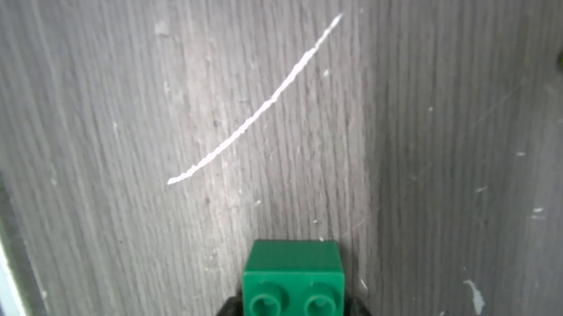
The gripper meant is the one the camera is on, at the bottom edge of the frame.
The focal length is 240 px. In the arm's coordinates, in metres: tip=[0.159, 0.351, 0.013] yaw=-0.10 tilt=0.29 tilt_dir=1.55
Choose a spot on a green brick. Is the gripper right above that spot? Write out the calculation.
Green brick: pixel (293, 271)
Spot straight below the gripper: (300, 308)
Gap right in the image ≈ -0.002 m
Gap up in the image ≈ 0.025 m
Image right, in the arm's axes = (cos(yaw), sin(yaw)) = (cos(-0.10), sin(-0.10)) = (0.995, -0.100)
Image up, in the arm's axes = (-sin(yaw), cos(yaw)) = (0.100, 0.995)
Move = gap right * image right + gap up * image up = -0.002 * (0.995, -0.100) + 0.025 * (0.100, 0.995) = (0.001, 0.025) m
Goal = tip + move = (0.159, 0.351) + (0.001, 0.025) = (0.160, 0.376) m
Length of the move = sqrt(0.001^2 + 0.025^2) = 0.025 m
Lined up (within 0.02 m)? 0.025 >= 0.02, so no
